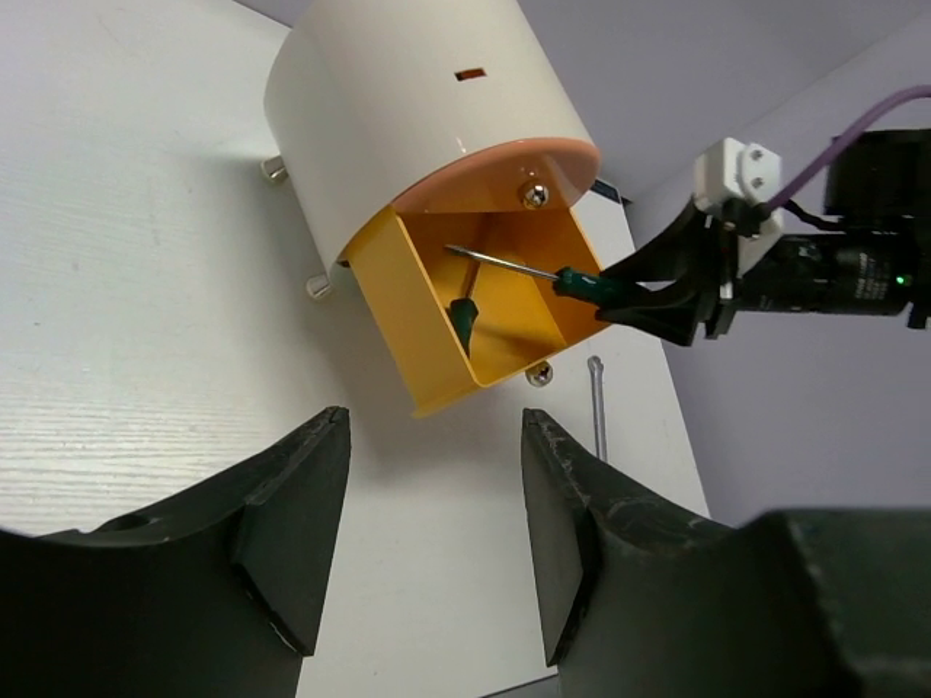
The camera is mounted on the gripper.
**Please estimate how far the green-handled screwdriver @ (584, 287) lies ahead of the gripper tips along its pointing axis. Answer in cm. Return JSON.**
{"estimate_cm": 25.2}

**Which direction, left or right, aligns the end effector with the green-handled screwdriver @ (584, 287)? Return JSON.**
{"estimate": "right"}

